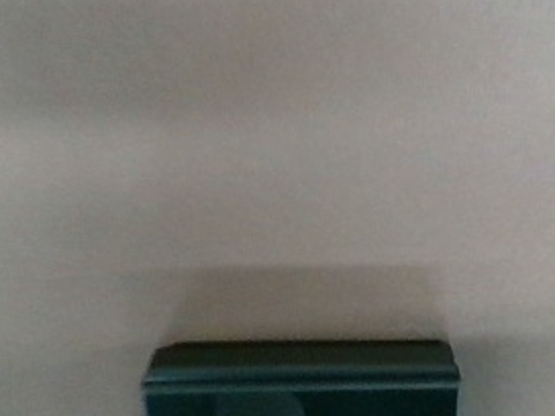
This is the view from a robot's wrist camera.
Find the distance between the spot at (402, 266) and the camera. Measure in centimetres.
17.3 cm
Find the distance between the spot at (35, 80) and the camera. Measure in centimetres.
16.4 cm
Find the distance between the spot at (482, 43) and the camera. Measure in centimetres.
15.5 cm
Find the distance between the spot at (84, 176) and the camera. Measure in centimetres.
17.0 cm
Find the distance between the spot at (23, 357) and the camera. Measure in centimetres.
18.6 cm
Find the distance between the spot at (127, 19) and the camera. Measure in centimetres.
15.8 cm
